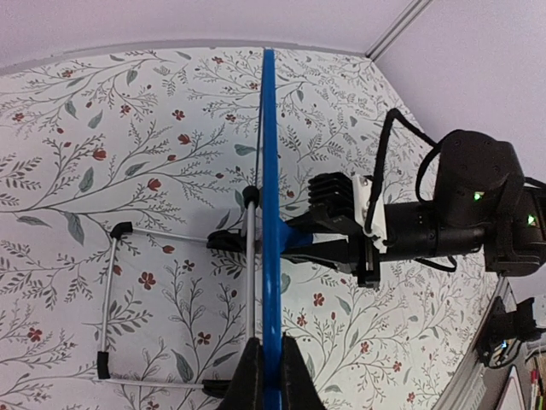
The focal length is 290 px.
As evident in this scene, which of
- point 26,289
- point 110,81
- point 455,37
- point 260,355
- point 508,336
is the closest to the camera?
point 260,355

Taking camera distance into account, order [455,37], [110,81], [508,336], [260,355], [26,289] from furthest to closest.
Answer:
[455,37] > [508,336] > [110,81] > [26,289] > [260,355]

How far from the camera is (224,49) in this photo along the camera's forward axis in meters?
0.456

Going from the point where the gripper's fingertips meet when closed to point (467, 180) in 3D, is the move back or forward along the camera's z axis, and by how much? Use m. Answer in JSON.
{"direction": "forward", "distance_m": 0.083}

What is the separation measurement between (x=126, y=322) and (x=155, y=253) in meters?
0.076

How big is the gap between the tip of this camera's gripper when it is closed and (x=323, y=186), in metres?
0.125

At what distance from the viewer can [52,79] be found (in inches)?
11.34

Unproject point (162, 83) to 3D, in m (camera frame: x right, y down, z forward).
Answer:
(-0.151, -0.165, 0.365)

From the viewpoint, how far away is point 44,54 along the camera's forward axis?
0.987 ft

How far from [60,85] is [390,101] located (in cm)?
68.4

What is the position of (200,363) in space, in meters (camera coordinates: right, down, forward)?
(-0.067, 0.157, 0.246)

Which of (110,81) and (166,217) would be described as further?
(110,81)

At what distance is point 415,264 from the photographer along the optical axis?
1.445ft

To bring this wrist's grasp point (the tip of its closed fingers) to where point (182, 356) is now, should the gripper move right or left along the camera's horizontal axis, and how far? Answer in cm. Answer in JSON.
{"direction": "left", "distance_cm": 8.4}

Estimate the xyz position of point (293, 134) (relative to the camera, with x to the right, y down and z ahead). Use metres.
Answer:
(0.036, -0.101, 0.434)

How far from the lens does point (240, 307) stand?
0.290m

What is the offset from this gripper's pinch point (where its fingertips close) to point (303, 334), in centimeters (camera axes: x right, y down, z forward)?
(3.7, 9.9, 21.2)

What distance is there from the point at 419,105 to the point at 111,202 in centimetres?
77.8

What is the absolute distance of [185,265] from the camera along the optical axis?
28.3 centimetres

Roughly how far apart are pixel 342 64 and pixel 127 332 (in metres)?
0.664

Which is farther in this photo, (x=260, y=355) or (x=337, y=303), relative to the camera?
(x=337, y=303)

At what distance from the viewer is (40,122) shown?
262mm

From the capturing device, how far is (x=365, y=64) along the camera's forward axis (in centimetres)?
68.4

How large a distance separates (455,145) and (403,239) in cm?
9.5

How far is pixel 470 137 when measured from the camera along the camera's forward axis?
7.65 inches

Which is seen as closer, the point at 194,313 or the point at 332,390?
the point at 194,313

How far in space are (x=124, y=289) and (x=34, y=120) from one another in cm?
23.2
